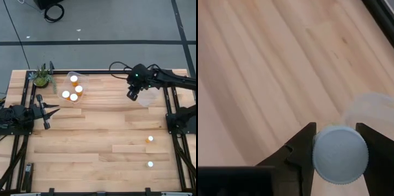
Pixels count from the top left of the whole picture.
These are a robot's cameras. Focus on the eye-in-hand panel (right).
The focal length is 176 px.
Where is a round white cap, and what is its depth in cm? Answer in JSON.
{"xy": [340, 154], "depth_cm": 8.4}
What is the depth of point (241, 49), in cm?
25.9
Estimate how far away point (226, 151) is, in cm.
22.9
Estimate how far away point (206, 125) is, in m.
0.233
